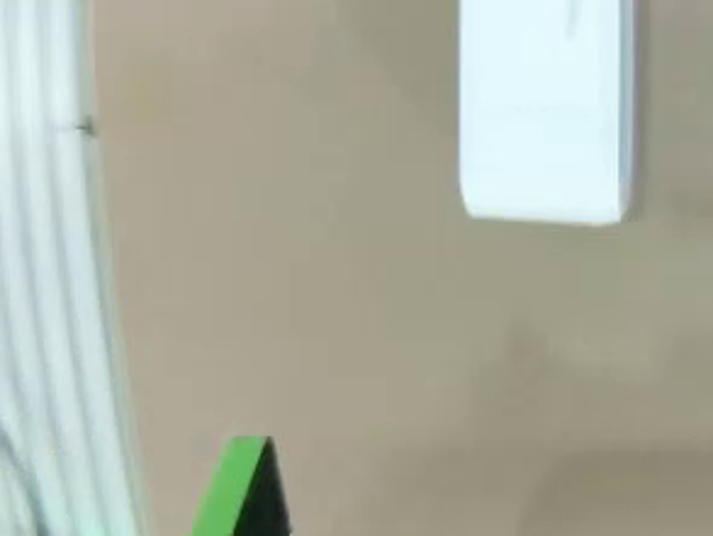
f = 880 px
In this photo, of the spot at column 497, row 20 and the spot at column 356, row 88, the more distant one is the spot at column 356, row 88.
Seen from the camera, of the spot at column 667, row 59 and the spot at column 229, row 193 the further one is the spot at column 229, row 193.
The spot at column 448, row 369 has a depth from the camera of 343 mm.
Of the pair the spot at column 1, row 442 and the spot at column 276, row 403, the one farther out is the spot at column 1, row 442.
